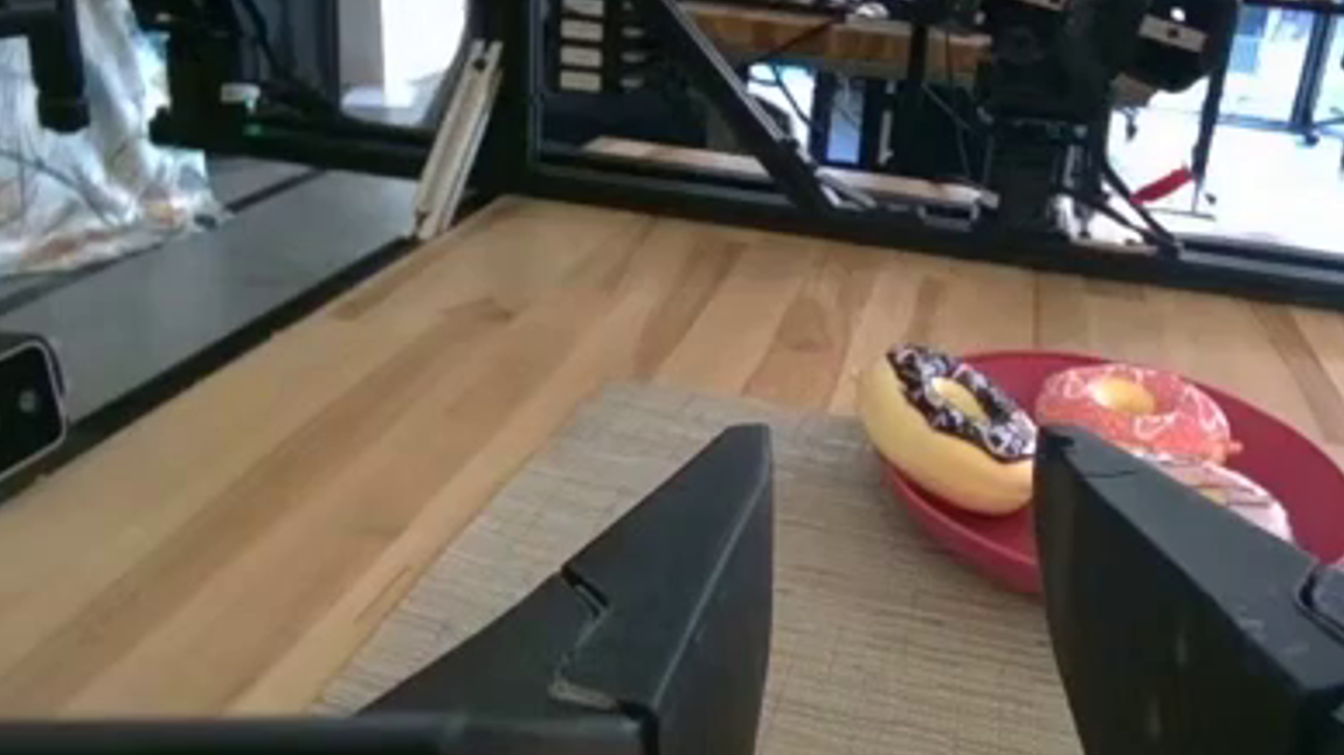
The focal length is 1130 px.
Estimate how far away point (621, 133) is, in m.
0.87
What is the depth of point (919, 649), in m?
0.37
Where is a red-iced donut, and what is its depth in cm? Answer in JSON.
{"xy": [1127, 403], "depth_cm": 49.2}
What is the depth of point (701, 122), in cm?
87.3
